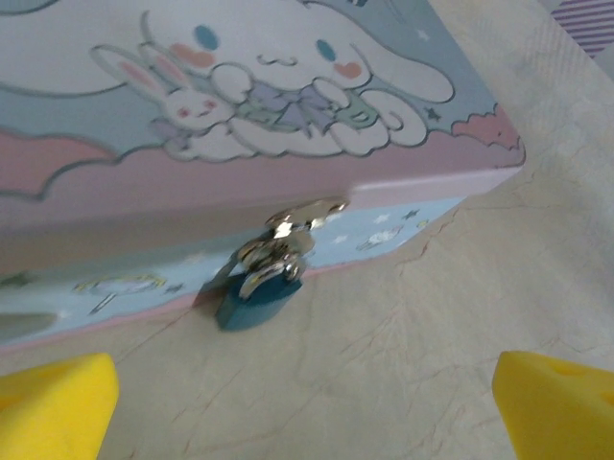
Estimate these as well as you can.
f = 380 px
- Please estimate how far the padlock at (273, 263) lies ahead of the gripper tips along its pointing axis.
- Approx. 2.6 centimeters.
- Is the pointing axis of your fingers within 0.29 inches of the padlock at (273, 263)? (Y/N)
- N.
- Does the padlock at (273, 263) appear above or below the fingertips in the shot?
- Above.
